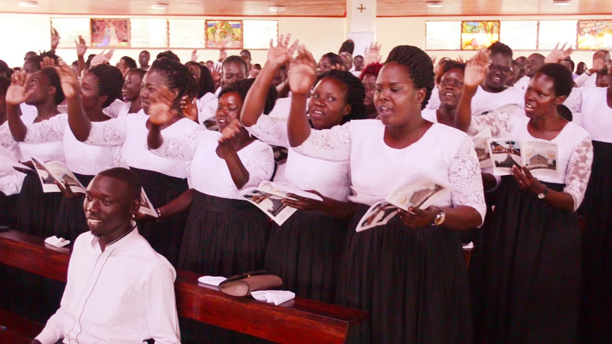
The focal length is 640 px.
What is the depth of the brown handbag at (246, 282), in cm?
279.1
